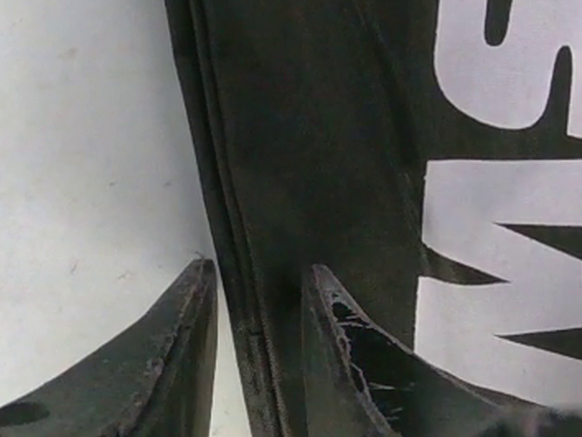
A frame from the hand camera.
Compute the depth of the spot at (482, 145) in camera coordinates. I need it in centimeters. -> 16.7 cm.
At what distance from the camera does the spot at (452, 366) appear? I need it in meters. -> 0.174 m.
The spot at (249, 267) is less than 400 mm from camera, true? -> Yes.
